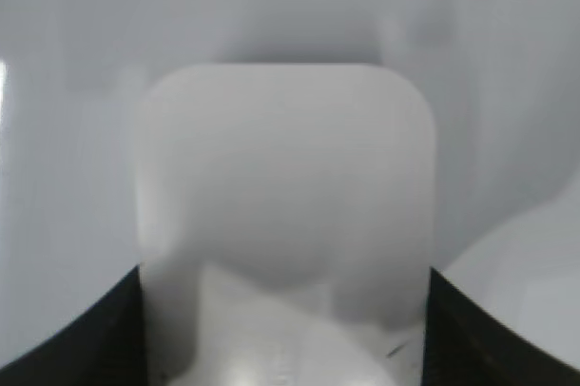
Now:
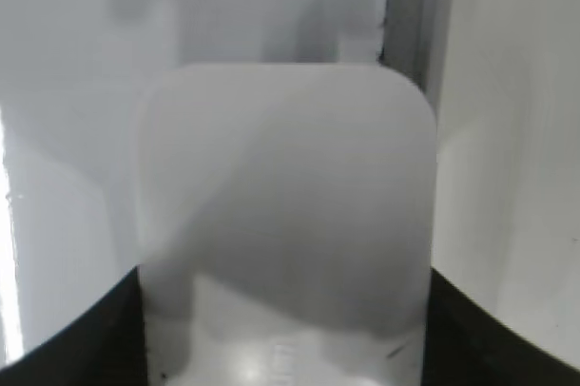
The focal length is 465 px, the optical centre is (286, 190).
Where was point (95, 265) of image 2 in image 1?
out of view
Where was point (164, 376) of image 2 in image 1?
moved
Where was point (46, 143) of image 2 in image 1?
out of view
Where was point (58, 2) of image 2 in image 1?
out of view
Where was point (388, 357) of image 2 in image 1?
moved
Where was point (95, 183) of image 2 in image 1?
out of view
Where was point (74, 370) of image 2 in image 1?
on the gripper
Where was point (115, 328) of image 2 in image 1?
on the gripper
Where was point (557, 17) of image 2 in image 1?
out of view
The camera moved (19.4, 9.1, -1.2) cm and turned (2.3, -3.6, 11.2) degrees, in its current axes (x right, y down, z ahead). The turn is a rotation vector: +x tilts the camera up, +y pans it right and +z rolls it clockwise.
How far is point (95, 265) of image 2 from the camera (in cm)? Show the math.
Match in image 1: out of view, so can't triangulate
Estimated depth: about 15.9 cm
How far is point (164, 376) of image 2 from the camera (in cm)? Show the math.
Match in image 1: it moved, so can't triangulate
Estimated depth: about 10.3 cm
